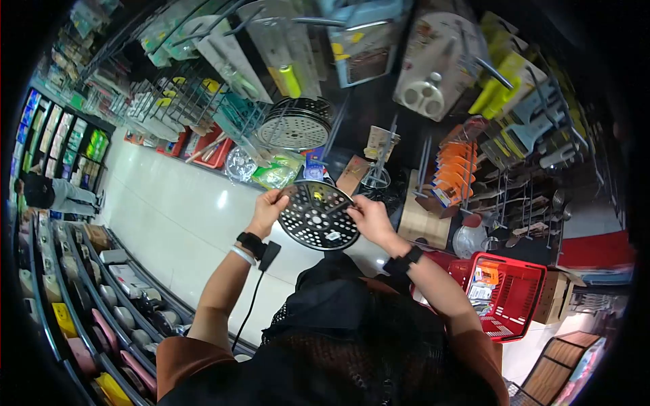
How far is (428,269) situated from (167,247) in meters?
1.898

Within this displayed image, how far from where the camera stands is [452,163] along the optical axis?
480mm

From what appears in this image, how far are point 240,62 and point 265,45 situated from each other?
0.069 metres

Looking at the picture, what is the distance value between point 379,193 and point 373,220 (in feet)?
2.252

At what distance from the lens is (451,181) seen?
1.573 feet

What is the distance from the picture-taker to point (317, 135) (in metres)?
0.613

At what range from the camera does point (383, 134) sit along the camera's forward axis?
0.535 metres

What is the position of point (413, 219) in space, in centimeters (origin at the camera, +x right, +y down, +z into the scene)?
(47.2, 10.9, 103.4)

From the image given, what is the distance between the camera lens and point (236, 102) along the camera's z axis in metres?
0.552

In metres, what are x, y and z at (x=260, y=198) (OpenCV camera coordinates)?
(-0.146, -0.001, 0.455)

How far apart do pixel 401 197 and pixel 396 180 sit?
0.301 feet

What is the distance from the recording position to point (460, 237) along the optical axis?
2.985ft

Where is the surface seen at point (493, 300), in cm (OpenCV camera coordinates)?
(78.6, 47.3, 63.9)

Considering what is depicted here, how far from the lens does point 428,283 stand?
0.979 feet

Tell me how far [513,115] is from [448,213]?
559 millimetres

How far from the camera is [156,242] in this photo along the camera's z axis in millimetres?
1334

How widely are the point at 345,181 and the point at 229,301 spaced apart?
88.7cm

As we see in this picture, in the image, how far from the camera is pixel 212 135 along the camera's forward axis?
1.181m
